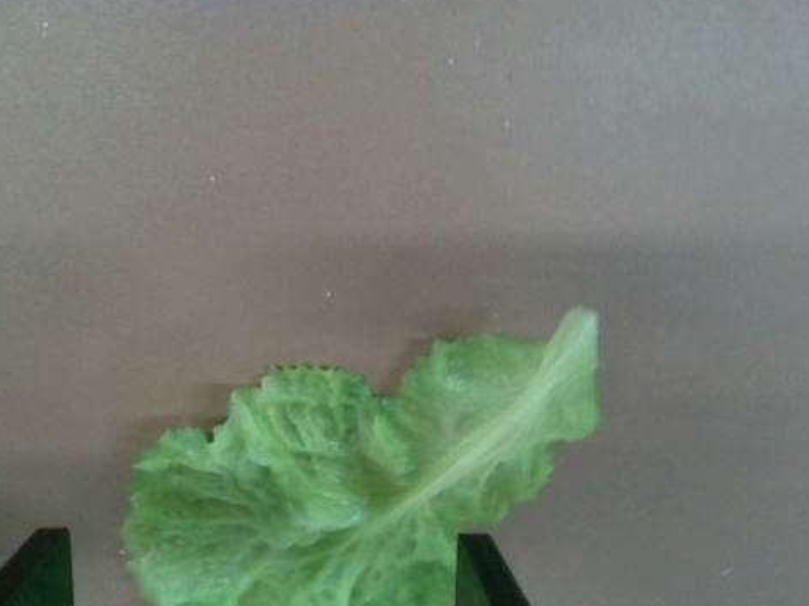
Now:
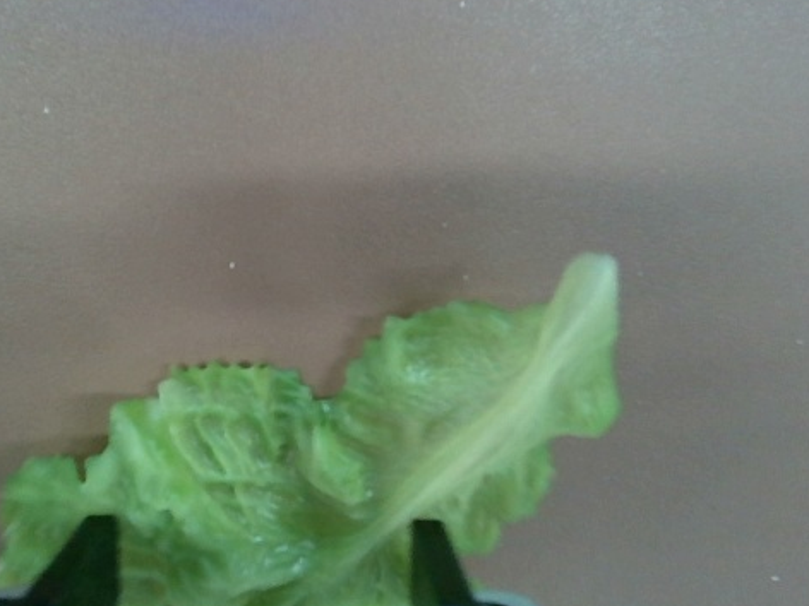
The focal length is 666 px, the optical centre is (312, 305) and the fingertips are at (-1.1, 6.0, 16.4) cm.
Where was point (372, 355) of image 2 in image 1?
[423, 367]
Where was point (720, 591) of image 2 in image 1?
[684, 577]
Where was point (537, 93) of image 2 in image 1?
[556, 187]
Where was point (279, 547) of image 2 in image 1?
[342, 501]
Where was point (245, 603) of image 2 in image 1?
[316, 541]
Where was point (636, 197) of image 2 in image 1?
[626, 266]
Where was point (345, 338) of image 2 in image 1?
[401, 352]
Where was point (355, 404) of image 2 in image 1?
[407, 402]
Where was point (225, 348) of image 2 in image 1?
[311, 354]
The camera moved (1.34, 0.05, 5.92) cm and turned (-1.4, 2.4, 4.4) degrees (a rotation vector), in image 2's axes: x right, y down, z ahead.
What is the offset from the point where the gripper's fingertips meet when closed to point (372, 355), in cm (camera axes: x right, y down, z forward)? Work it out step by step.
Match in image 1: (423, 367)
Lens distortion: small
Corrected for the turn = (423, 367) rotated by (1.4, -2.4, -4.4) degrees = (398, 343)
Disparity in x = 398 - 372 = 26 px
Pixels from centre = 398 - 312 = 86 px
Depth = (focal length * move right - pixels from centre * move ahead) / disparity = (666 * 1.34 - 86 * 5.92) / 26 = (892.44 - 509.12) / 26 = 383.32 / 26 = 14.7 cm
Right of the camera = (x - centre x) * depth / focal length = (372 - 312) * 14.7 / 666 = 1.3 cm
Down from the camera = (y - centre y) * depth / focal length = (355 - 305) * 14.7 / 666 = 1.1 cm
From the fingertips = (right, down, depth) - fingertips = (1.3, 1.1, 14.7) - (-1.1, 6.0, 16.4) = (2.4, -4.9, -1.7) cm
Between the fingers? no
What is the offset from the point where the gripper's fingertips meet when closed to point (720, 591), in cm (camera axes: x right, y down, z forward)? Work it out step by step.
Match in image 1: (684, 577)
Lens distortion: small
Corrected for the turn = (684, 577) rotated by (1.4, -2.4, -4.4) degrees = (663, 525)
Disparity in y = 525 - 591 = -66 px
Pixels from centre = 525 - 305 = 220 px
Depth = (focal length * move down - pixels from centre * move ahead) / disparity = (666 * 0.05 - 220 * 5.92) / (-66) = (33.3 - 1302.4) / (-66) = -1269.1 / (-66) = 19.2 cm
Right of the camera: about 11.9 cm
Down from the camera: about 8.4 cm
From the fingertips = (right, down, depth) - fingertips = (11.9, 8.4, 19.2) - (-1.1, 6.0, 16.4) = (13.0, 2.4, 2.8) cm
Between the fingers? no
